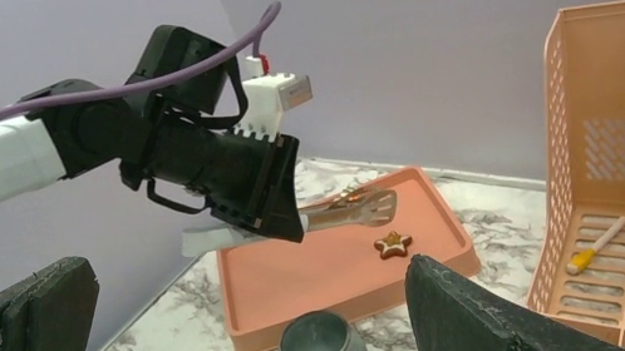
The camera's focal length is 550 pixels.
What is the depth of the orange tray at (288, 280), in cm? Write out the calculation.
True size ~ 34.1 cm
Edges: (225, 306), (455, 215)
Apparent size = sqrt((455 - 225)**2 + (306 - 215)**2) = 247 px
Depth = focal length * true size / apparent size = 550 * 34.1 / 247 = 75.9 cm
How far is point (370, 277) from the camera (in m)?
0.727
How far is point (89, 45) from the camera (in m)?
0.798
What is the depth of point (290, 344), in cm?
59.5
